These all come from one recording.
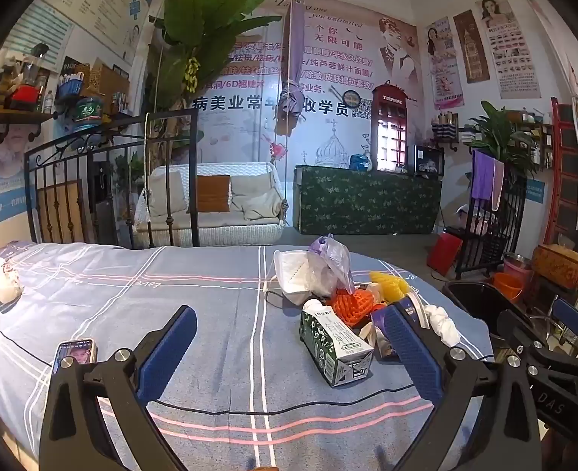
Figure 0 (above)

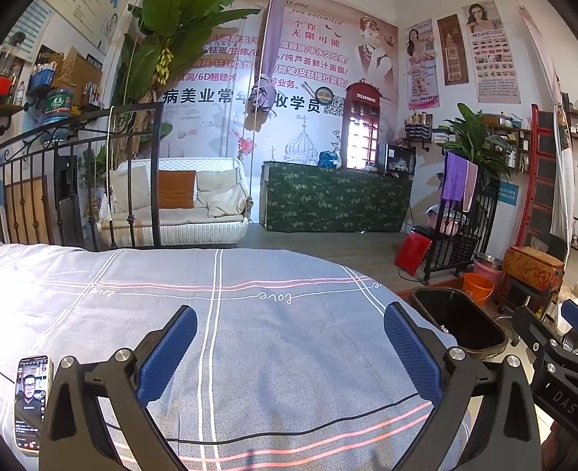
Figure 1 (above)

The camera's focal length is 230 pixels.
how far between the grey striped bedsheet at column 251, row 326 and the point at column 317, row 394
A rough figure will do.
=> The point at column 317, row 394 lies at a distance from the grey striped bedsheet at column 251, row 326 of about 15 cm.
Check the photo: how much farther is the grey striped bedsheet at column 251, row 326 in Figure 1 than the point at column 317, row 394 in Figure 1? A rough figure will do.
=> The camera's distance to the grey striped bedsheet at column 251, row 326 in Figure 1 is greater than its distance to the point at column 317, row 394 in Figure 1 by 12 cm.
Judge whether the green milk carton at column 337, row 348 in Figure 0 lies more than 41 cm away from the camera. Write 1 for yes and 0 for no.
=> 0
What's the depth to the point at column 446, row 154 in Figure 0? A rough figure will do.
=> The estimated depth of the point at column 446, row 154 in Figure 0 from the camera is 235 cm.
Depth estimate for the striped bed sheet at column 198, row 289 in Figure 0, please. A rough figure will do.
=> Relative to the camera, the striped bed sheet at column 198, row 289 in Figure 0 sits at a depth of 40 cm.
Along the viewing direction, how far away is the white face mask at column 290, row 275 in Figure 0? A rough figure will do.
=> The distance from the camera to the white face mask at column 290, row 275 in Figure 0 is 35 cm.
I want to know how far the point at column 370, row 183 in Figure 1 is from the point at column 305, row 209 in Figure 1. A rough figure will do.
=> Going straight from the point at column 370, row 183 in Figure 1 to the point at column 305, row 209 in Figure 1 covers 84 cm.
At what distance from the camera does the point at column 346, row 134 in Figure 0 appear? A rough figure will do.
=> Along the camera's viewing axis, the point at column 346, row 134 in Figure 0 is 258 cm out.
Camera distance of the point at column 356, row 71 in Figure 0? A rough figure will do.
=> The point at column 356, row 71 in Figure 0 appears at a camera distance of 234 cm.
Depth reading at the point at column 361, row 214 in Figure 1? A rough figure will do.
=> The point at column 361, row 214 in Figure 1 is at a depth of 258 cm.
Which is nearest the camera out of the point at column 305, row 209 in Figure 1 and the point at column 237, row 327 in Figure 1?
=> Looking at the point at column 305, row 209 in Figure 1 and the point at column 237, row 327 in Figure 1, the camera sits closer to the point at column 237, row 327 in Figure 1.
